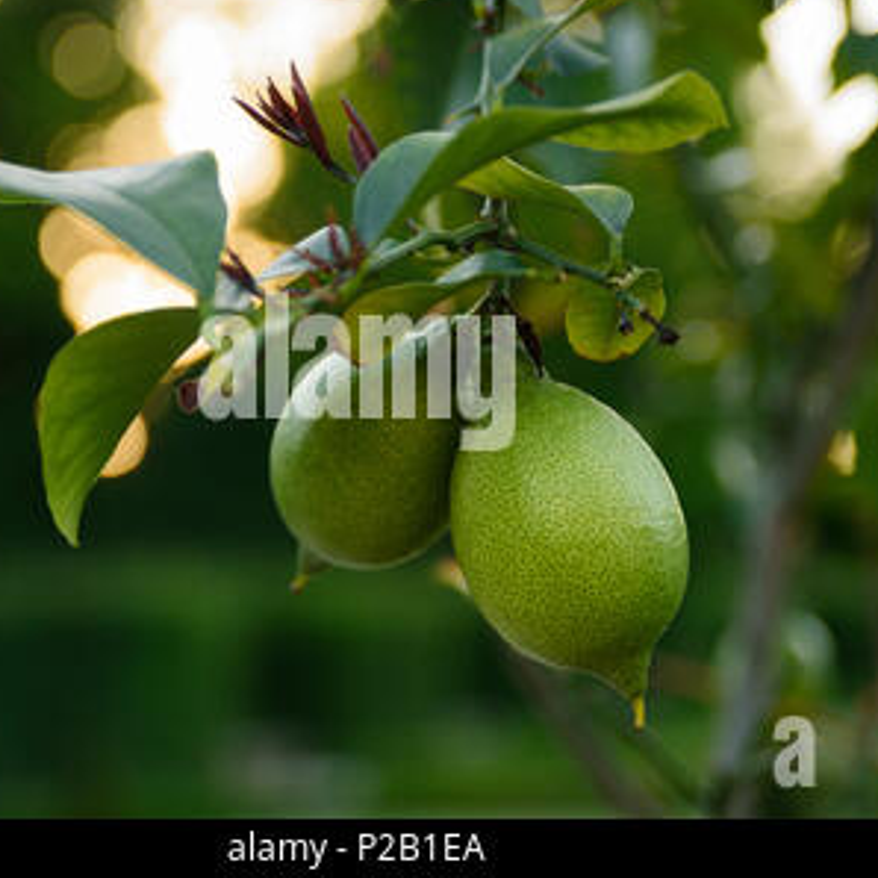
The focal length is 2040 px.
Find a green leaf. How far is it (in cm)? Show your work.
Pixel: (525, 128)
Opposite edges: (357, 190), (714, 95)
Apparent size = √((714 - 357)² + (190 - 95)²) = 369 px
True size ≈ 7.0 cm
Distance from the camera = focal length × true size / apparent size = 2040 × 7.0 / 369 = 38.7 cm
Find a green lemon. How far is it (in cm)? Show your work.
Pixel: (573, 537)
Opposite edges: (520, 375), (637, 720)
Apparent size = √((637 - 520)² + (720 - 375)²) = 364 px
True size ≈ 7.8 cm
Distance from the camera = focal length × true size / apparent size = 2040 × 7.8 / 364 = 43.7 cm
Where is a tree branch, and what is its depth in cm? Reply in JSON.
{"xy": [814, 434], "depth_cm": 69.5}
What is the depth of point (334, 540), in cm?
47.4
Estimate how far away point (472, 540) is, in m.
0.441
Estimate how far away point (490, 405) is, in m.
0.462
